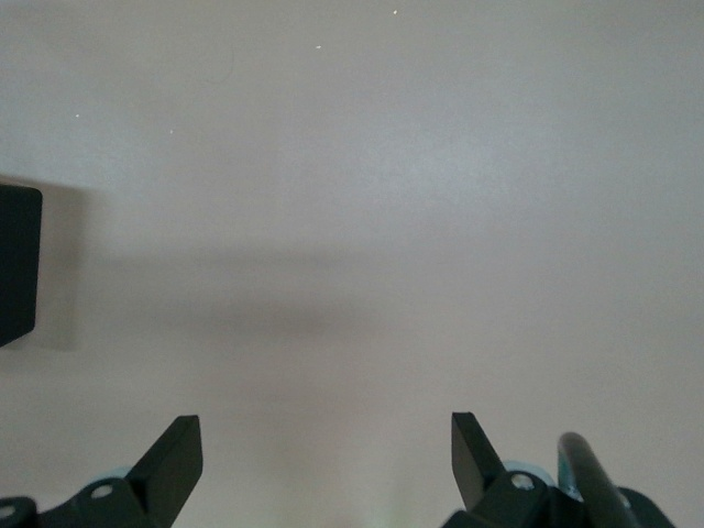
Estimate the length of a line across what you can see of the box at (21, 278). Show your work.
True size ≈ 22.5 cm
Opposite edges: (21, 186), (21, 337)
Apparent size = 337 − 186 = 151 px
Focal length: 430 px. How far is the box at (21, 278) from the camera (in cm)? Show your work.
Depth = focal length × true size / apparent size = 430 × 22.5 / 151 = 64.1 cm
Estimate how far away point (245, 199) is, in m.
0.619
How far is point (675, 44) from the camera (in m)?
0.566
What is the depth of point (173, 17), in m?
0.585
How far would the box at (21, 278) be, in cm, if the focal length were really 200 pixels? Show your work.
Depth = focal length × true size / apparent size = 200 × 22.5 / 151 = 29.8 cm
